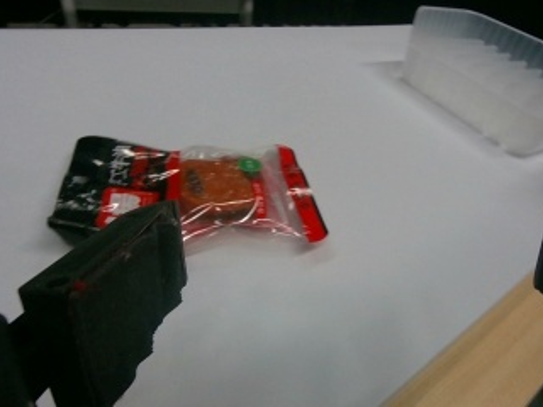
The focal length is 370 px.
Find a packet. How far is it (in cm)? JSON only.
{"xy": [236, 189], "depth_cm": 24.6}
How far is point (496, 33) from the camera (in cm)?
52.3
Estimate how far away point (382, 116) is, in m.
0.43
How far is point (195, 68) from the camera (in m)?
0.42
